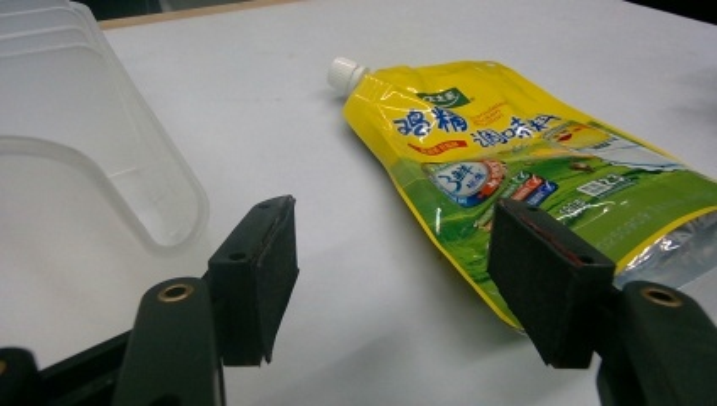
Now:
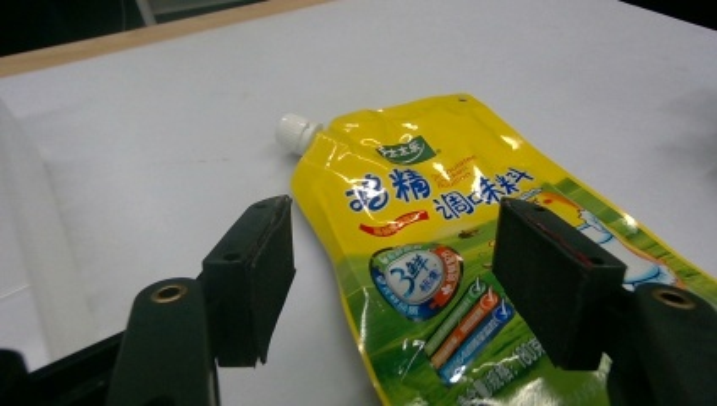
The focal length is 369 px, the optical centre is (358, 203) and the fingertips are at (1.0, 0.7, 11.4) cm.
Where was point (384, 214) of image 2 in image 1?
[428, 140]
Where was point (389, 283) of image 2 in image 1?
[439, 182]
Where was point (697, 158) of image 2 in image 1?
[708, 116]
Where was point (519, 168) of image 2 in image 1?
[547, 113]
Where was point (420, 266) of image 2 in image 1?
[465, 172]
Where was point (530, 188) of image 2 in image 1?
[558, 124]
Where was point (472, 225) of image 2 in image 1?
[508, 148]
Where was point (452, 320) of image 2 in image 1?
[502, 198]
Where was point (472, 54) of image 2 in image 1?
[496, 35]
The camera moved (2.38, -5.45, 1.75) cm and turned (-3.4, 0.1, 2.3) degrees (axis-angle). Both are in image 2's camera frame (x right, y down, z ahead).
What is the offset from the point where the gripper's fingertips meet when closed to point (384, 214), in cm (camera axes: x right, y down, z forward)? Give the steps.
Same point in image 1: (428, 140)
Lens distortion: small
Without the rotation = (428, 140) rotated by (3.4, -0.1, -2.3) degrees = (425, 114)
Shift in y = 114 - 214 = -100 px
Pixels from centre = 114 - 203 = -89 px
Depth = (focal length * move down - pixels from centre * move ahead) / shift = (369 * (-5.45) - (-89) * 1.75) / (-100) = (-2011.05 - (-155.75)) / (-100) = -1855.3 / (-100) = 18.6 cm
Right of the camera = (x - centre x) * depth / focal length = (384 - 358) * 18.6 / 369 = 1.3 cm
Down from the camera = (y - centre y) * depth / focal length = (214 - 203) * 18.6 / 369 = 0.6 cm
Offset = (right, down, depth) - fingertips = (1.3, 0.6, 18.6) - (1.0, 0.7, 11.4) = (0.3, -0.1, 7.2) cm
Between the fingers? no
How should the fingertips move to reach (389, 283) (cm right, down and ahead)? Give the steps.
Same point in image 1: (439, 182)
Lens distortion: small
Without the rotation = (439, 182) rotated by (3.4, -0.1, -2.3) degrees = (437, 157)
Shift in y = 157 - 283 = -126 px
Pixels from centre = 157 - 203 = -46 px
Depth = (focal length * move down - pixels from centre * move ahead) / shift = (369 * (-5.45) - (-46) * 1.75) / (-126) = (-2011.05 - (-80.5)) / (-126) = -1930.55 / (-126) = 15.3 cm
Right of the camera = (x - centre x) * depth / focal length = (389 - 358) * 15.3 / 369 = 1.3 cm
Down from the camera = (y - centre y) * depth / focal length = (283 - 203) * 15.3 / 369 = 3.3 cm
Offset = (right, down, depth) - fingertips = (1.3, 3.3, 15.3) - (1.0, 0.7, 11.4) = (0.3, 2.6, 3.9) cm
Between the fingers? no
